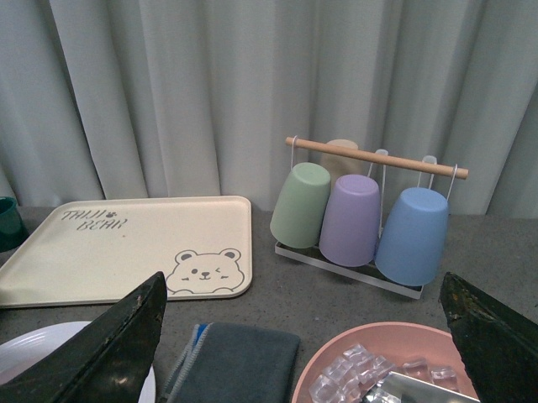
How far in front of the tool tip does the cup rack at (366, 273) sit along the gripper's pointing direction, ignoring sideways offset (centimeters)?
about 29.4cm
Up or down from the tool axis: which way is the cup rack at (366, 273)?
down
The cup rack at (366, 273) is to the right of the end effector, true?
yes
